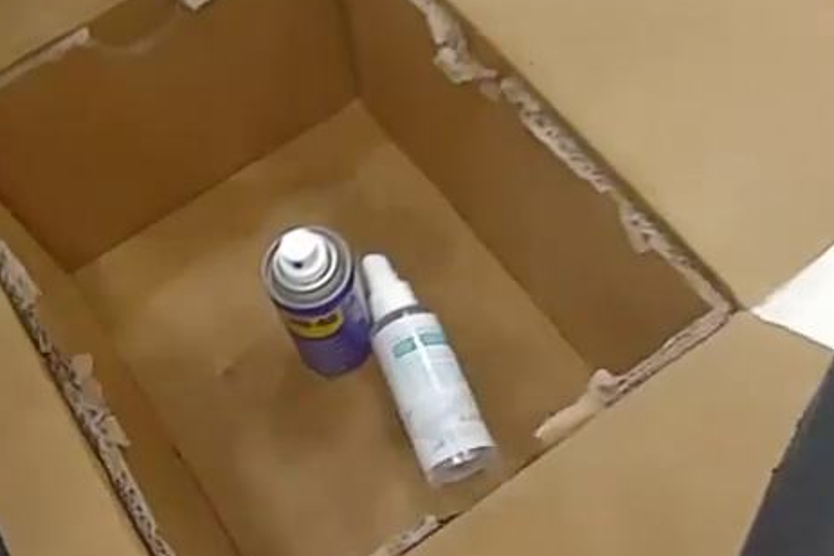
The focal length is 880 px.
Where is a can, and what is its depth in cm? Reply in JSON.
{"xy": [312, 301], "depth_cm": 41.3}
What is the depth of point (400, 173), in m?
0.56
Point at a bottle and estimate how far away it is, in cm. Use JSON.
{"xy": [424, 373], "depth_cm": 45.5}
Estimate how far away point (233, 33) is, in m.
0.48
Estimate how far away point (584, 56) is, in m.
0.38
